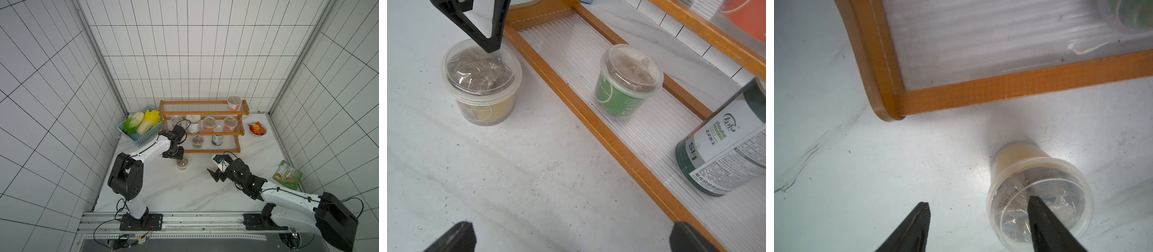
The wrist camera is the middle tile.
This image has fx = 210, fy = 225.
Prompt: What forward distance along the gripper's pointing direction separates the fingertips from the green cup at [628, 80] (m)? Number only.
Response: 0.166

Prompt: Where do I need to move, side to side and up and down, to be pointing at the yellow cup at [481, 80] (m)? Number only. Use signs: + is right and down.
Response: -0.096, -0.023

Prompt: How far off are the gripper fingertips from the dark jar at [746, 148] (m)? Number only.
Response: 0.186

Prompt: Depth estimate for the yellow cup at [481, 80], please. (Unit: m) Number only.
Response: 0.212

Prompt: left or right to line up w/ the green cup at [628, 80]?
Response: right

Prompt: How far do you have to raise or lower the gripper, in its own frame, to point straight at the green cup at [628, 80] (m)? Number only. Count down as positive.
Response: -0.015

